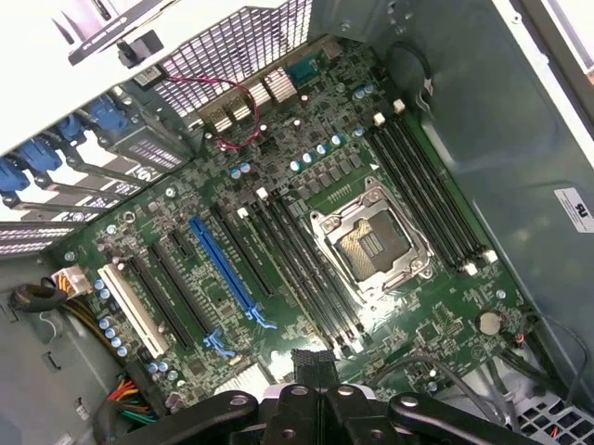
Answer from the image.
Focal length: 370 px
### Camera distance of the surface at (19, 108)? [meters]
0.159

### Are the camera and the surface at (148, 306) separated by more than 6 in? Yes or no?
yes

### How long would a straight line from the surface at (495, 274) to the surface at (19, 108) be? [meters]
0.355

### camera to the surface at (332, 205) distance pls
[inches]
12.5

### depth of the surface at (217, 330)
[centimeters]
31.4

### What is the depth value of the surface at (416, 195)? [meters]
0.318

